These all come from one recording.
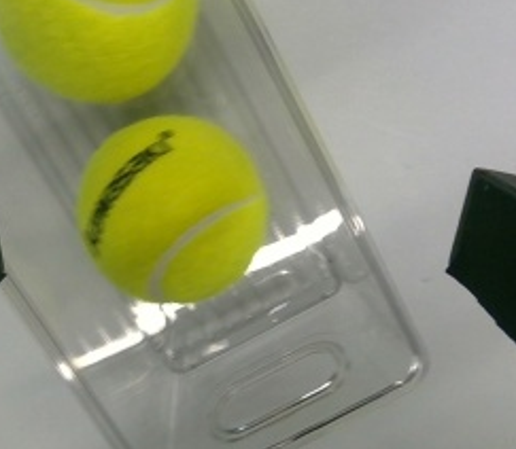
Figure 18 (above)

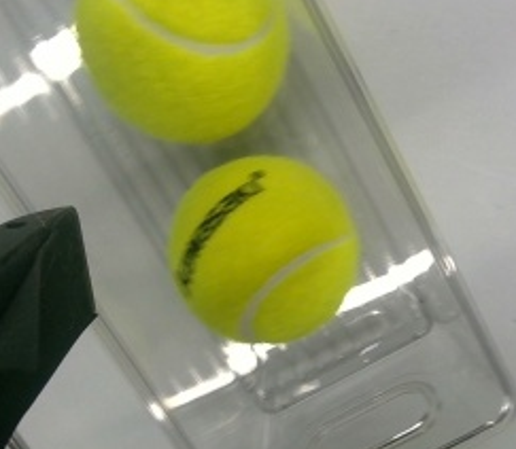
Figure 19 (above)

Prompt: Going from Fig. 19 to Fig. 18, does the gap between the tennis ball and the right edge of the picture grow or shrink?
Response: Grow

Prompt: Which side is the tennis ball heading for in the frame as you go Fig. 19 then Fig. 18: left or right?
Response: Left

